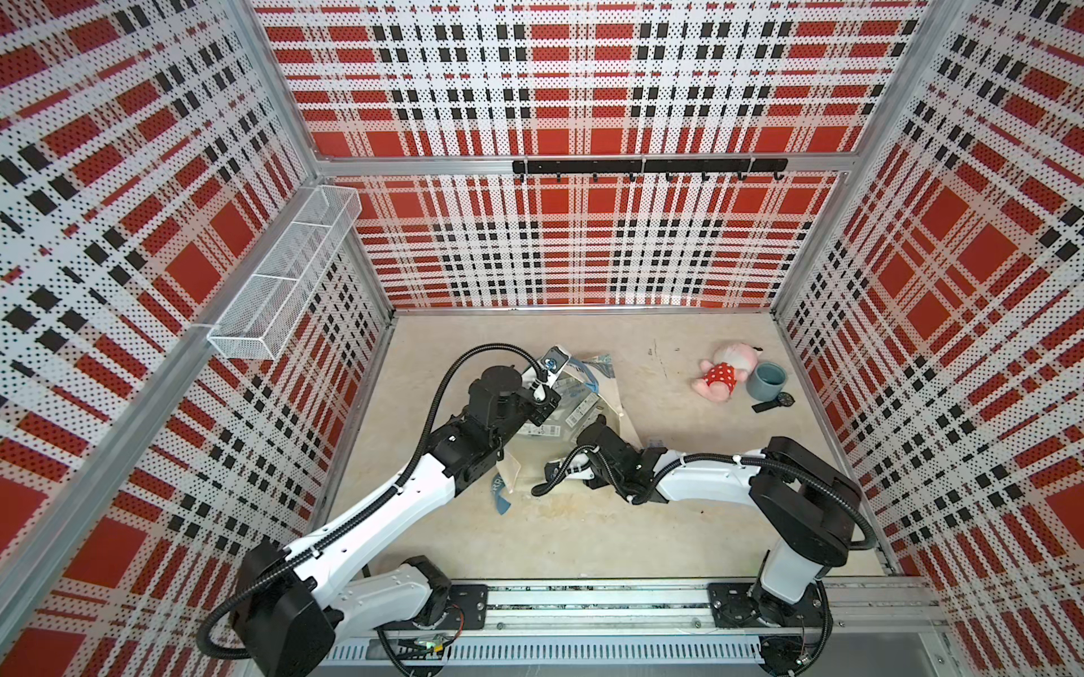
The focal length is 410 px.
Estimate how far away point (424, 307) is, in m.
1.282
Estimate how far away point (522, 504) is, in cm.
87.4
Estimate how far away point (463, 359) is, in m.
0.608
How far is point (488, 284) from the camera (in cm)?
123.1
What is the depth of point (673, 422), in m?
0.999
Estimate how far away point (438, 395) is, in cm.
58.1
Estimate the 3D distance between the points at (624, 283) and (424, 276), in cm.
58.5
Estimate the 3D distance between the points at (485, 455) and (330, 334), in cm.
66.1
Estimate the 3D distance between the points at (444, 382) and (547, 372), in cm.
14.9
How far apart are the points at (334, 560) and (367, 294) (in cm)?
89.6
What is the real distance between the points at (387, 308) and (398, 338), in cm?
11.8
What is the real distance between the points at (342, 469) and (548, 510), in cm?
48.0
